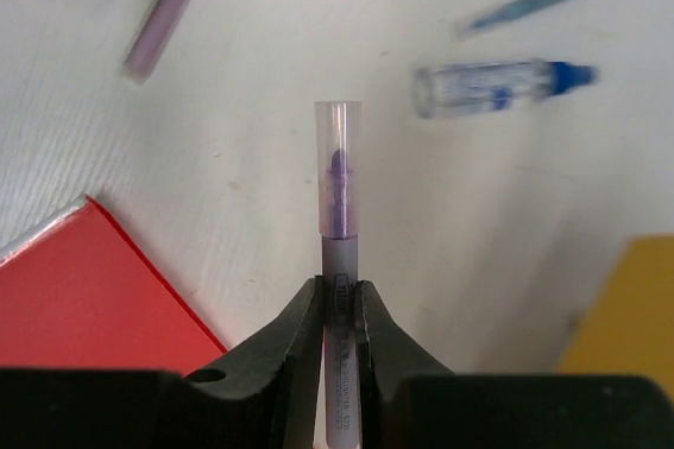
the bottle width across	1.2 in
distance between the bottle @ (x=453, y=89) and the blue pen @ (x=515, y=11)	3.4 in
closer to viewer the purple pen @ (x=144, y=54) vs the blue pen @ (x=515, y=11)	the purple pen
